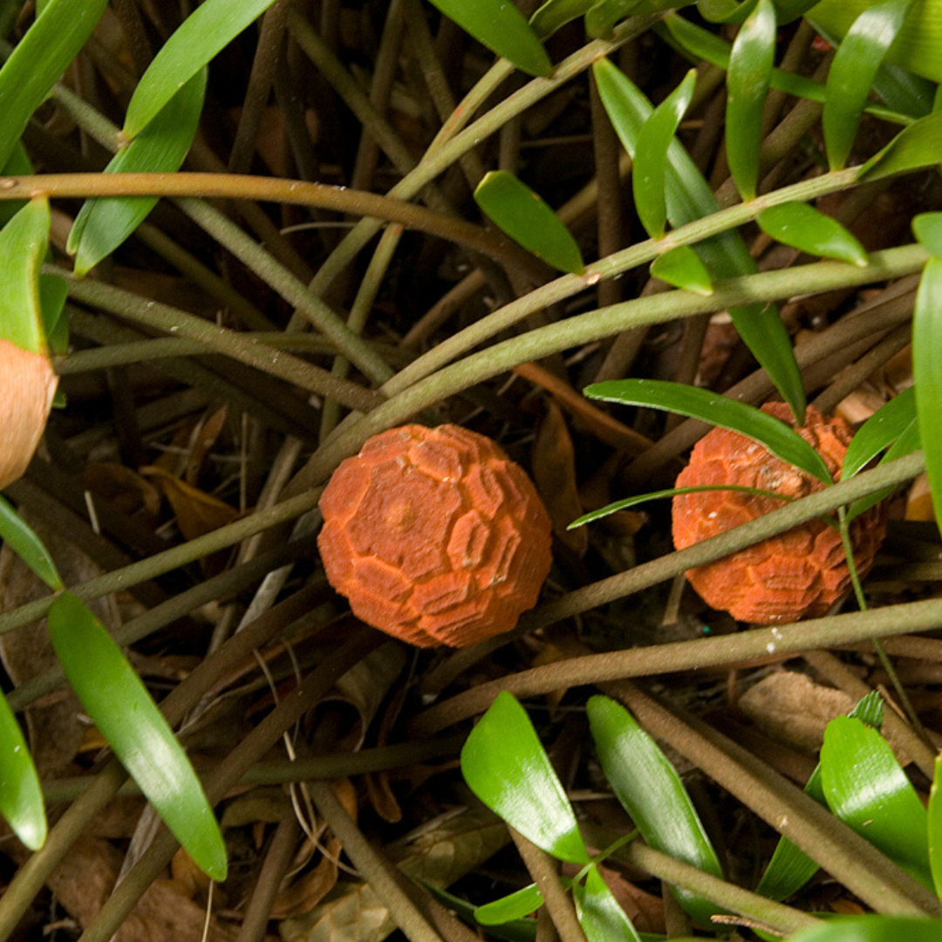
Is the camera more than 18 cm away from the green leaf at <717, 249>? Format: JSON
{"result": true}

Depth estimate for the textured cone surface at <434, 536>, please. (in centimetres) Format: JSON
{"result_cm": 33.8}

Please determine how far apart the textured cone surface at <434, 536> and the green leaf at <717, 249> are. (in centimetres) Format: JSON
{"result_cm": 9.5}

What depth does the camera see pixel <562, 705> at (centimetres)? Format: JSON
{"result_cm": 45.0}

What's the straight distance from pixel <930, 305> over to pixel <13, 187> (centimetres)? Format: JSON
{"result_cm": 20.1}

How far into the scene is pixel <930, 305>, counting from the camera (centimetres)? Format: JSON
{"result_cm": 28.2}

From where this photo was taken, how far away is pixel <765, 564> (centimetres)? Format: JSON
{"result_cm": 34.4}

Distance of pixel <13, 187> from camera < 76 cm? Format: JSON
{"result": true}

